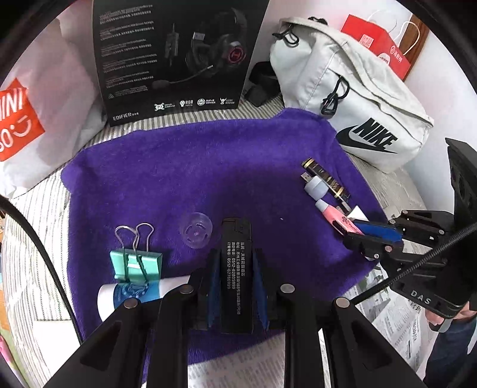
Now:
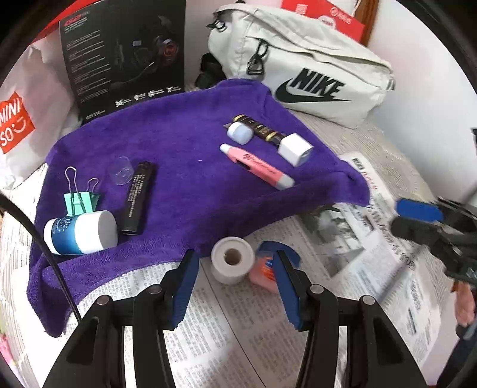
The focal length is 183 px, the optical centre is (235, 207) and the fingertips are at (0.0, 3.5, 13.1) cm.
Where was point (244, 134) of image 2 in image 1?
[323, 192]
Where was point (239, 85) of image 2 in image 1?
[308, 120]
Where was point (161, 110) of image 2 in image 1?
[225, 136]
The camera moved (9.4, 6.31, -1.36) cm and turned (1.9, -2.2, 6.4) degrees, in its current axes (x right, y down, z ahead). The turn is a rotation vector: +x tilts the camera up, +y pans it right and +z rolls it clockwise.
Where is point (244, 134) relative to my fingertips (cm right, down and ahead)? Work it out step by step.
In image 1: (323, 192)
Lens distortion: too large to triangulate
Estimated depth ≈ 20.3 cm
Right of the camera ≈ 1.1 cm
Down from the camera ≈ -8.6 cm
Offset = (right, down, depth) - fingertips = (1.1, -8.6, 20.3) - (0.0, 3.5, 13.1) = (1.1, -12.1, 7.2) cm
Between the fingers? no
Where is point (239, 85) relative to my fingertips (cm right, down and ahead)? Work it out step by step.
In image 1: (308, 120)
Lens distortion: too large to triangulate
Estimated depth ≈ 24.8 cm
Right of the camera ≈ 0.7 cm
Down from the camera ≈ -19.6 cm
Offset = (right, down, depth) - fingertips = (0.7, -19.6, 24.8) - (0.0, 3.5, 13.1) = (0.7, -23.1, 11.7) cm
Between the fingers? no
